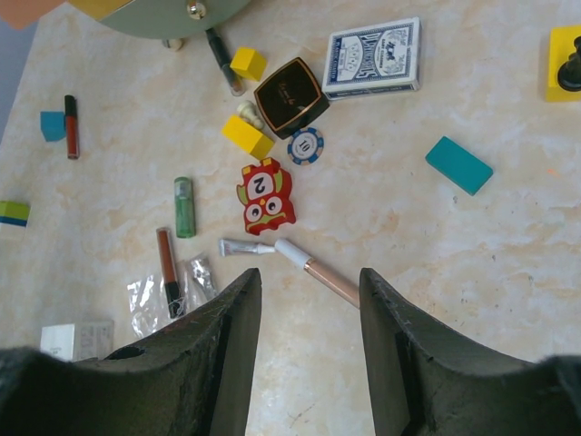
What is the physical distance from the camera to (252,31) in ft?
1.544

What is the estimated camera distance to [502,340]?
0.282 meters

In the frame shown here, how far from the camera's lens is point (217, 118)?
46.7 centimetres

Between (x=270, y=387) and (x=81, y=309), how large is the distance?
0.285 metres

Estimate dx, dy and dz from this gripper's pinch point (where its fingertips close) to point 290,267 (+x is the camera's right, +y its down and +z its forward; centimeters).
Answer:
(-0.7, 2.6, 23.1)

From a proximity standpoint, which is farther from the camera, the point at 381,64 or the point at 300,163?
the point at 300,163

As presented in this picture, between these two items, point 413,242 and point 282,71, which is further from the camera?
point 282,71

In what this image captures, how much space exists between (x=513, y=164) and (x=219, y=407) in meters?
0.306

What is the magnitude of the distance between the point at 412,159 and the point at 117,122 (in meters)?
0.410

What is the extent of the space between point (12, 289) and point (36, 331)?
0.091 metres

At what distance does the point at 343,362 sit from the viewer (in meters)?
0.336

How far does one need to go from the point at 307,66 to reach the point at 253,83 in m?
0.079

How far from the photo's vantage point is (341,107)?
15.35 inches

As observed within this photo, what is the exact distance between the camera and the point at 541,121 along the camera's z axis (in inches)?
11.79

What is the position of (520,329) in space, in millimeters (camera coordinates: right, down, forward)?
(171, 83, 277)

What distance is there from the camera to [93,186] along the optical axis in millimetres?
548

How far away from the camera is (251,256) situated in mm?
404

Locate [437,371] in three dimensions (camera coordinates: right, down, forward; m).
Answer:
(0.022, 0.023, 0.056)

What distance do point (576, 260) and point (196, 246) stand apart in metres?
0.356

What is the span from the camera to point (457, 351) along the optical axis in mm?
72

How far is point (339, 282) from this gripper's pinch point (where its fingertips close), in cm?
20.3

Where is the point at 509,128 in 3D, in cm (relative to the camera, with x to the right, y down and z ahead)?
(18.1, -7.4, 31.0)

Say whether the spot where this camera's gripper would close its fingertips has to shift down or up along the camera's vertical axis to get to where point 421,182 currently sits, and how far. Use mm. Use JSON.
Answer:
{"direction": "up", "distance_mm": 53}

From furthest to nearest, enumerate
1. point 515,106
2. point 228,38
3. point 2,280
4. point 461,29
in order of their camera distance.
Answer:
point 2,280 > point 228,38 > point 461,29 > point 515,106

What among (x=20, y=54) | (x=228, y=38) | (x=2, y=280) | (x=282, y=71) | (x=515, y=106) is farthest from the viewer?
(x=20, y=54)

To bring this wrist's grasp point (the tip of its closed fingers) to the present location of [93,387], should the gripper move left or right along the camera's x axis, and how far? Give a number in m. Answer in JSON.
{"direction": "left", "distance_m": 0.028}
